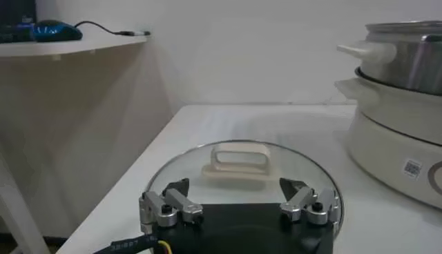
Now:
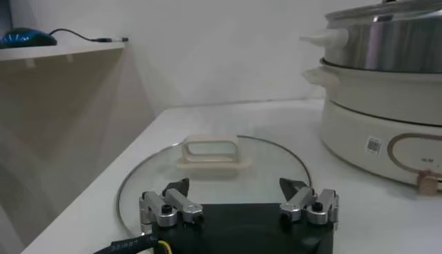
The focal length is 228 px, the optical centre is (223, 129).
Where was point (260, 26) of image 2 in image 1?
[287, 27]
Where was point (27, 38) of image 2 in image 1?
[55, 31]
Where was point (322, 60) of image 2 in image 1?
[358, 71]
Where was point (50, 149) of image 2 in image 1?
[66, 138]
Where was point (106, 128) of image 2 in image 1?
[122, 121]
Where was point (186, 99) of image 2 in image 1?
[205, 97]
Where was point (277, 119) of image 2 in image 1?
[300, 125]
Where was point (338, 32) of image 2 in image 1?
[385, 48]
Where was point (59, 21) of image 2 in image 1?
[82, 11]
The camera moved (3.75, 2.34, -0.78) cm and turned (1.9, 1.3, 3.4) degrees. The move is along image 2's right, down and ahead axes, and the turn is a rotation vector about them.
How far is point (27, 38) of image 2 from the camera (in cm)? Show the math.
In image 1: (55, 31)
Lens distortion: small
With the camera's turn undone = (55, 31) rotated by (-1.9, -1.3, -3.4) degrees = (44, 48)
Parallax in x = 44 - 27 = 17 px
Pixels from centre = 44 - 223 = -179 px
Depth = (focal length * move right - pixels from centre * move ahead) / parallax = (228 * 3.75 - (-179) * (-0.78)) / 17 = (855 - 139.62) / 17 = 715.38 / 17 = 42.1 cm
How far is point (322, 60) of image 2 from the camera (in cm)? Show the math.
In image 1: (358, 71)
Lens distortion: small
With the camera's turn undone = (358, 71) rotated by (-1.9, -1.3, -3.4) degrees = (347, 72)
Parallax in x = 347 - 322 = 25 px
Pixels from centre = 347 - 223 = 124 px
Depth = (focal length * move right - pixels from centre * move ahead) / parallax = (228 * 3.75 - 124 * (-0.78)) / 25 = (855 - (-96.72)) / 25 = 951.72 / 25 = 38.1 cm
